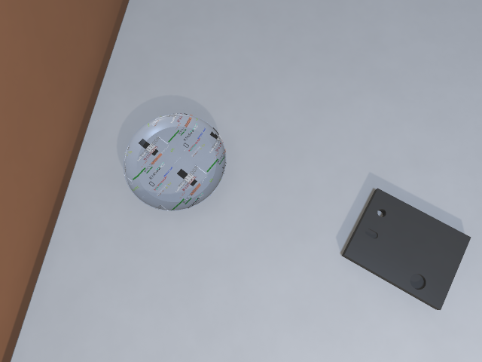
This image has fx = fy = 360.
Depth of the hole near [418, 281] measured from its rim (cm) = 0.5
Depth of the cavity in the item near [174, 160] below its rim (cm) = 1.3
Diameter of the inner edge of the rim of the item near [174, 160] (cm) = 14.9
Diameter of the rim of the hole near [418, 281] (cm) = 2.0
